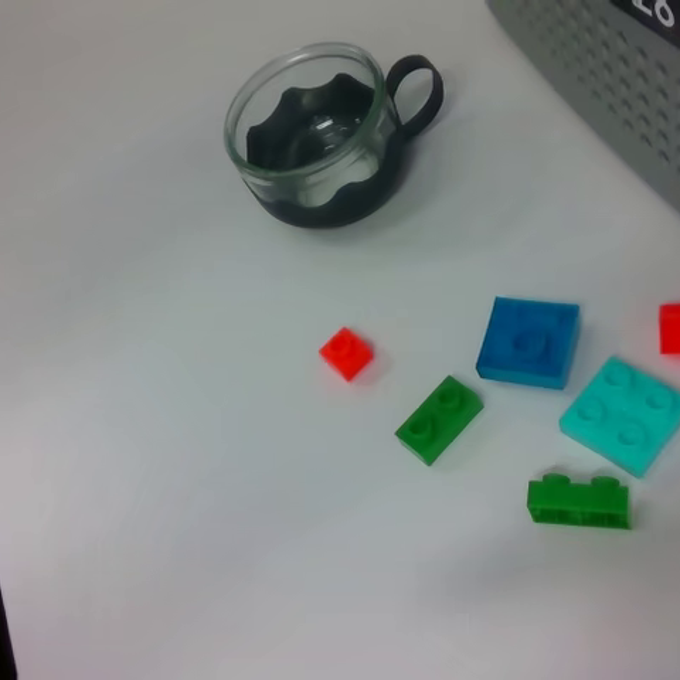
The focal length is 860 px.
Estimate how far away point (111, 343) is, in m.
0.413
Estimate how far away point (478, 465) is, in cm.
31.4
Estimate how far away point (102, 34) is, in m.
0.543
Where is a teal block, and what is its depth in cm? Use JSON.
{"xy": [626, 414], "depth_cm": 29.2}
